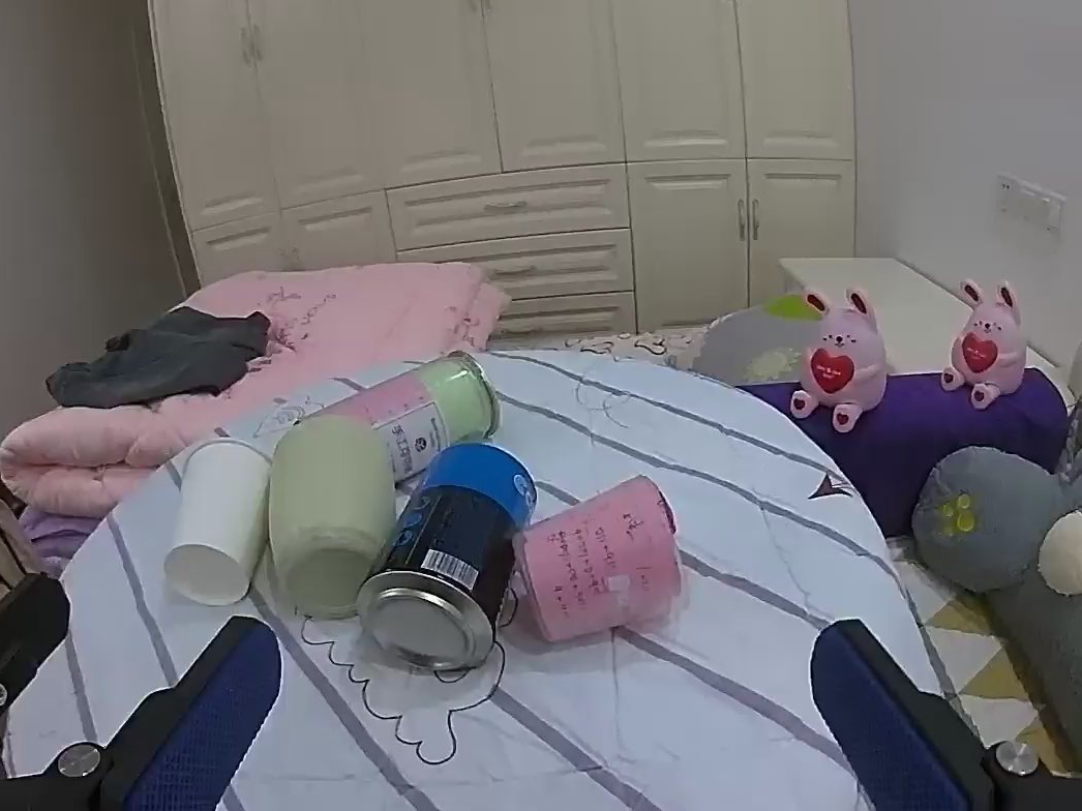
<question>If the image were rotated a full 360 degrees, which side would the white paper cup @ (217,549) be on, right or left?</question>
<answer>left</answer>
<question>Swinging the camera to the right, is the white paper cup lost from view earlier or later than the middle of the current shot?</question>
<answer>earlier</answer>
